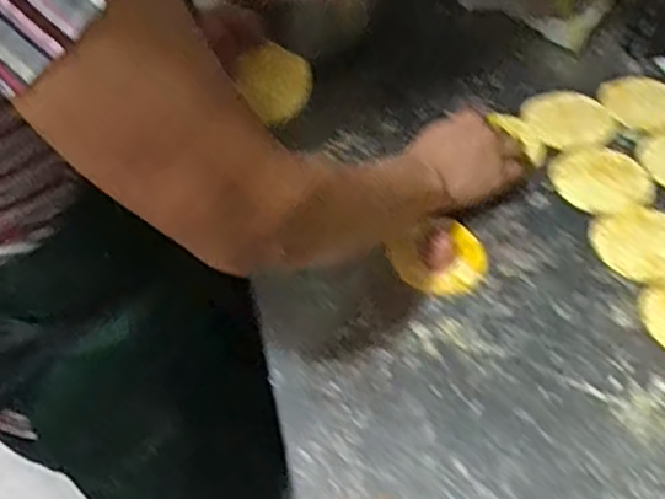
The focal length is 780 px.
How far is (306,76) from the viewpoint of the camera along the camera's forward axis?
733mm

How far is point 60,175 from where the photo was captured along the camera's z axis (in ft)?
1.55

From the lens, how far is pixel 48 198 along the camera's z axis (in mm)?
485

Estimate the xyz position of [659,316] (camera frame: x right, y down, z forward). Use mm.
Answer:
(264, 54, 646)

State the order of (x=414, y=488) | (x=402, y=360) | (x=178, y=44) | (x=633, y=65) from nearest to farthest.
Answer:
(x=178, y=44) → (x=414, y=488) → (x=402, y=360) → (x=633, y=65)

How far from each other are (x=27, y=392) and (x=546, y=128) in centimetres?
54.3

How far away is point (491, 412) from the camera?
59.4cm

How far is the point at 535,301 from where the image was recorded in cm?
66.4

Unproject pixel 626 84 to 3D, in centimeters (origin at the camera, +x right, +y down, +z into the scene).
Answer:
(31.1, -17.5, 84.5)

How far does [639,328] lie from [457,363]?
15.1 centimetres

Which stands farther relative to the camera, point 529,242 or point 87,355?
point 529,242

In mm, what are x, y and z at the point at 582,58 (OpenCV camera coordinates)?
(265, -204, 846)

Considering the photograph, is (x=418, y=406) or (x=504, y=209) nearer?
(x=418, y=406)

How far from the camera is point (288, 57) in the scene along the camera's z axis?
2.389ft

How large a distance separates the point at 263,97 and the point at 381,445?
353 mm

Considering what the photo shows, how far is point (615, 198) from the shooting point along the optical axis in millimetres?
734

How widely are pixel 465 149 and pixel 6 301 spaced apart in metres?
0.39

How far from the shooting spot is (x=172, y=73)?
384mm

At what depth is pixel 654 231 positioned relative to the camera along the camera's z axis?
70.6cm

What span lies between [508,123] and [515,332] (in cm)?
24.2

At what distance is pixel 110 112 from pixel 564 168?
497 mm

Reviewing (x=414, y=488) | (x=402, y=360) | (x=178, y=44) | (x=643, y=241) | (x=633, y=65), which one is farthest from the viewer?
(x=633, y=65)

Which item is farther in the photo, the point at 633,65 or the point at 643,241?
the point at 633,65
